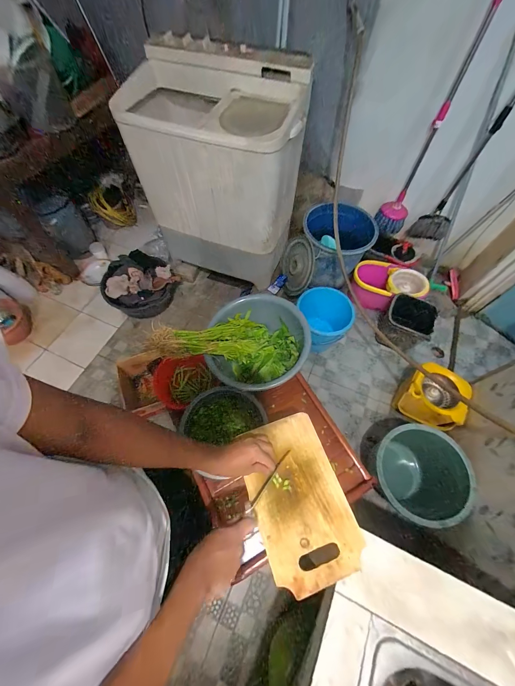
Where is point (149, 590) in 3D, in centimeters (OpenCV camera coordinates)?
(-13.8, 31.7, 33.2)

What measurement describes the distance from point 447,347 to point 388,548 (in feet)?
4.718

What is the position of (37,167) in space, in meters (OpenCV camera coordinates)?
(-1.261, -1.007, 1.494)

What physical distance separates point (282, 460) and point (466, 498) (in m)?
0.860

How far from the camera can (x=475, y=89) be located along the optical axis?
1.188 metres

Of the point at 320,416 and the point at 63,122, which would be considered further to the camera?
the point at 63,122

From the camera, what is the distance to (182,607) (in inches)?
13.83

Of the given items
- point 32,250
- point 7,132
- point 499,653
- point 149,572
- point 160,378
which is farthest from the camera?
point 32,250

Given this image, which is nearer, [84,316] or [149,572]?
[149,572]

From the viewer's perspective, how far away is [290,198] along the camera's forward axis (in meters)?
1.404

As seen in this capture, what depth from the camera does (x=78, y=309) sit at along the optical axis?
5.507 ft

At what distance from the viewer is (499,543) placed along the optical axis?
0.793 meters

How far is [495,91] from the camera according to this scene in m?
1.164

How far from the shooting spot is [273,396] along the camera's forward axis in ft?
2.677

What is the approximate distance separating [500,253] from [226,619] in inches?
94.00

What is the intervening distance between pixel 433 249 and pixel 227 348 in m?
1.696

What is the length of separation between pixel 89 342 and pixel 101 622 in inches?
61.84

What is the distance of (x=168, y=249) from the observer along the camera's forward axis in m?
1.766

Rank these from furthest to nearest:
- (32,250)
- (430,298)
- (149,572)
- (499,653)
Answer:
1. (430,298)
2. (32,250)
3. (499,653)
4. (149,572)

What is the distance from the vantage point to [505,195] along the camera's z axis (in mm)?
1432

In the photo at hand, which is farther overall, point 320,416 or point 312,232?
point 312,232

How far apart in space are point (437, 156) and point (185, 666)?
259.1 cm

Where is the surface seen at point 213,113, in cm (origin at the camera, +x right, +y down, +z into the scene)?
(-19.1, -99.6, 113.0)
